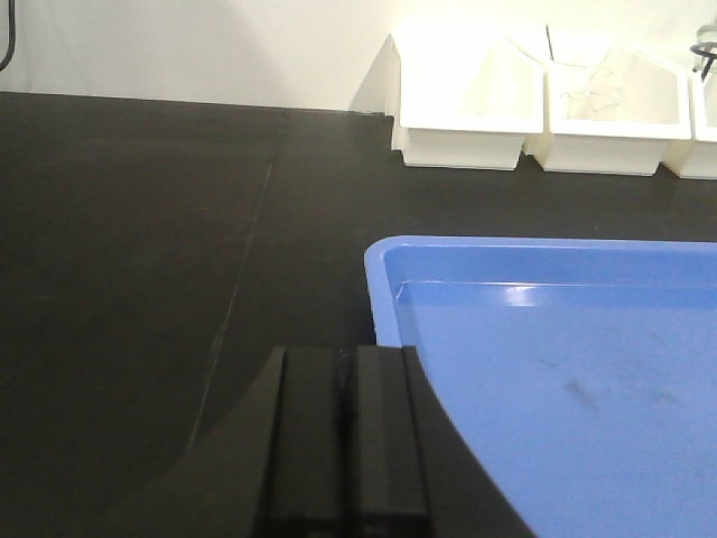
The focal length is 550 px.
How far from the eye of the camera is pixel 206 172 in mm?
603

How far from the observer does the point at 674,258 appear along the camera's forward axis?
43.8 cm

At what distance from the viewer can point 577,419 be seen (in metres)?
0.329

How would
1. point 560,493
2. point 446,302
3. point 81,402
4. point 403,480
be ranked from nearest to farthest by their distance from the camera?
1. point 403,480
2. point 560,493
3. point 81,402
4. point 446,302

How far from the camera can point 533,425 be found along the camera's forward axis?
32.4 centimetres

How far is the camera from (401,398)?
0.303 ft

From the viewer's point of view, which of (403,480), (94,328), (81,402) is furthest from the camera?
(94,328)

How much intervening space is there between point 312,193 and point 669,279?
1.081 ft

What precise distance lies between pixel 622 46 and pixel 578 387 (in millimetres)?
554

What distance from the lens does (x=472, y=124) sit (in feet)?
1.971

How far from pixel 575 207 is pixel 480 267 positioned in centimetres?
19.0

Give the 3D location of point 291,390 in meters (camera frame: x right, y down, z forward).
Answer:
(-0.009, 0.025, 0.097)

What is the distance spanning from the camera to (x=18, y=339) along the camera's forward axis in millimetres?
363

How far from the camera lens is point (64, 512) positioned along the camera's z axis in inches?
10.41

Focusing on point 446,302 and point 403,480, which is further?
point 446,302

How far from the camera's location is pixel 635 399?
0.344 m

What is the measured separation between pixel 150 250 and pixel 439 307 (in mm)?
241

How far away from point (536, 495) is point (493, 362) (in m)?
0.095

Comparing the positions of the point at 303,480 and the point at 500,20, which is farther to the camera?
the point at 500,20

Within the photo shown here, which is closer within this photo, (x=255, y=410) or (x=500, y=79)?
(x=255, y=410)

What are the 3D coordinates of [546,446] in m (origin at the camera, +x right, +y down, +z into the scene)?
(0.112, 0.111, 0.311)

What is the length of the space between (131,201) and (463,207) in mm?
325

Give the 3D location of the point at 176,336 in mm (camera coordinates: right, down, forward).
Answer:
(-113, 60, 374)
